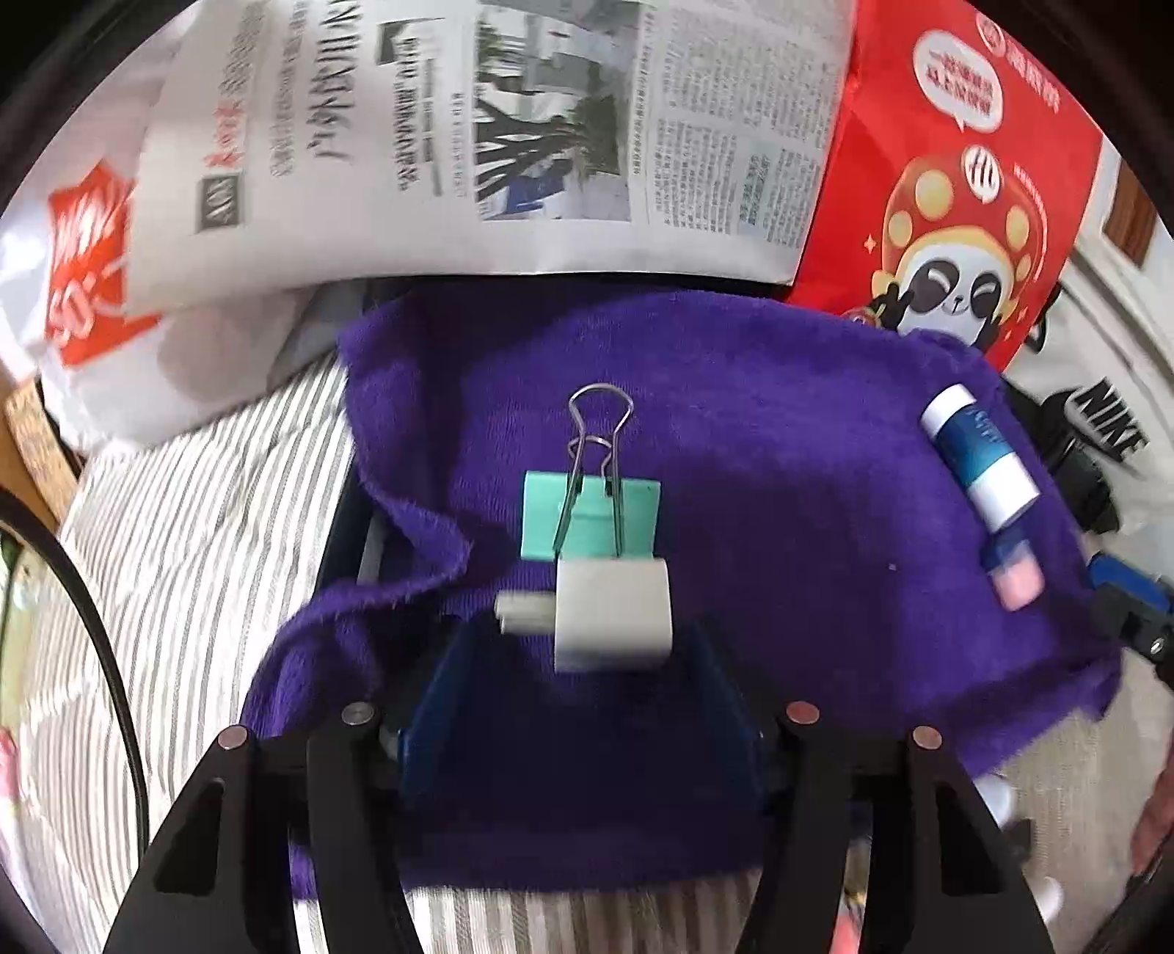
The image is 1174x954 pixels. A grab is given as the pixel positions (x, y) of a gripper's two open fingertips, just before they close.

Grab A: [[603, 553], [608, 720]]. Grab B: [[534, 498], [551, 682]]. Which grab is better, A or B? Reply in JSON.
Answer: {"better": "A", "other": "blocked"}

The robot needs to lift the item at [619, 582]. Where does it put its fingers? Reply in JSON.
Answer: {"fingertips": [[518, 630], [690, 631]]}

